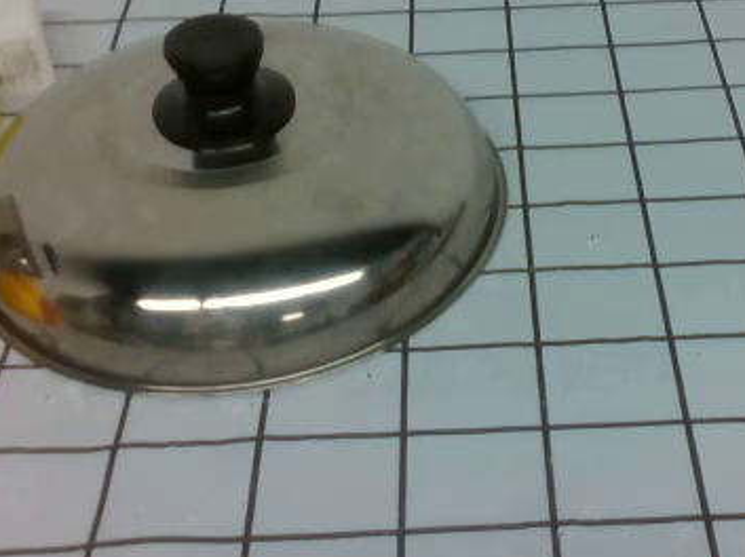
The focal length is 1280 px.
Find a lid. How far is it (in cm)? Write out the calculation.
Pixel: (237, 207)
Endpoints: (170, 33), (286, 379)
Size in pixels = √((286 − 170)² + (379 − 33)²) = 365 px
True size ≈ 13.5 cm
Distance from the camera = focal length × true size ÷ size in pixels = 1280 × 13.5 ÷ 365 = 47.3 cm
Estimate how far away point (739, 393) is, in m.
0.446
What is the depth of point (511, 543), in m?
0.398
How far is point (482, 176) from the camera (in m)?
0.509
